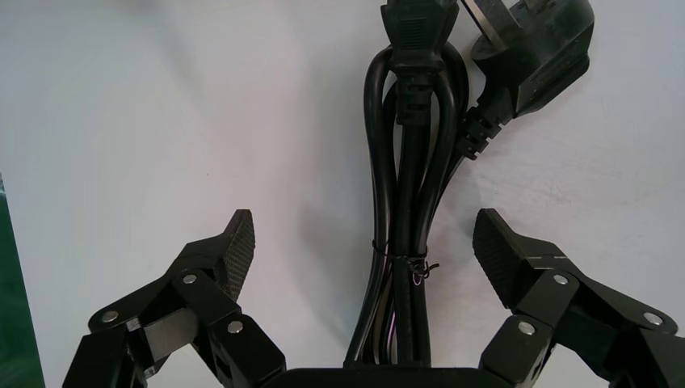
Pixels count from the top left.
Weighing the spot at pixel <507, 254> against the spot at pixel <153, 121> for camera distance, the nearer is the spot at pixel <507, 254>.
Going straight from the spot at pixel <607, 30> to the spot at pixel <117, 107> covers 0.25m.
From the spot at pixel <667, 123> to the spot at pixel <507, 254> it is 0.08m.
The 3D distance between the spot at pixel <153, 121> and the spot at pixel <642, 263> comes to 0.25m.
